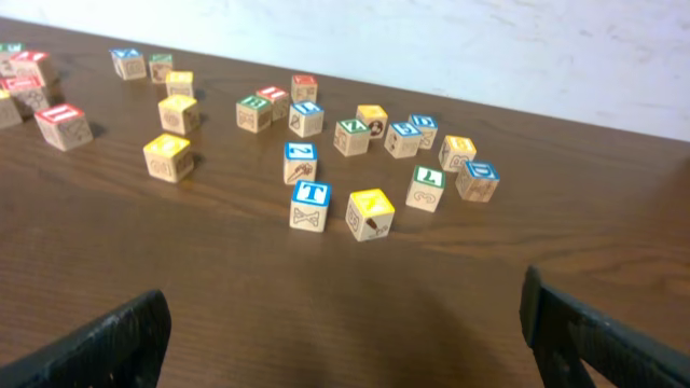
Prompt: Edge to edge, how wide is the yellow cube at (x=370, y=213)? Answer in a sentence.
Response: I'd say 4.1 centimetres.

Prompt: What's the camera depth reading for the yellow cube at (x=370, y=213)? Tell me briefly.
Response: 28.1 centimetres from the camera.

